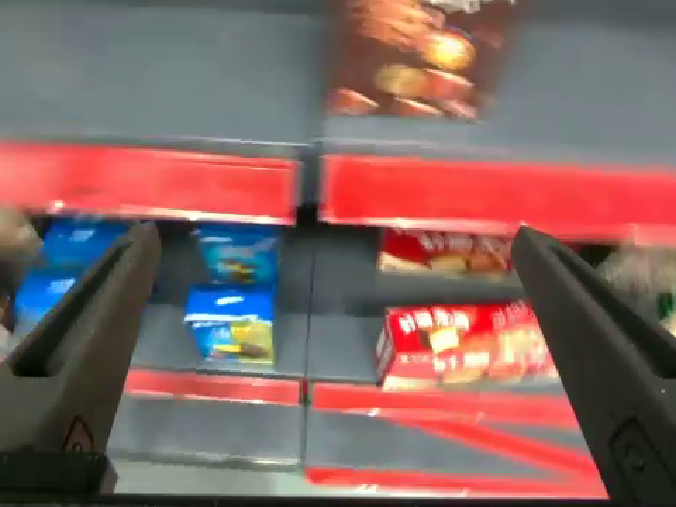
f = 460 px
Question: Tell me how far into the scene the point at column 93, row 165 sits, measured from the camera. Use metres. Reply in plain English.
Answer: The scene depth at the point at column 93, row 165 is 0.270 m.

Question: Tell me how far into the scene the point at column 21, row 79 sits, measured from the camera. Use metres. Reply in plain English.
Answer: The scene depth at the point at column 21, row 79 is 0.279 m.

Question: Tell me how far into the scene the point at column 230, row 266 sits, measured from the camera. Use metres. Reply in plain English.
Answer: The scene depth at the point at column 230, row 266 is 0.603 m.

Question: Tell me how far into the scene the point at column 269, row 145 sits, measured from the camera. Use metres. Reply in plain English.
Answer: The scene depth at the point at column 269, row 145 is 0.270 m.

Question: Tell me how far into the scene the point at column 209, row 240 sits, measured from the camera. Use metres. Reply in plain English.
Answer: The scene depth at the point at column 209, row 240 is 0.566 m.

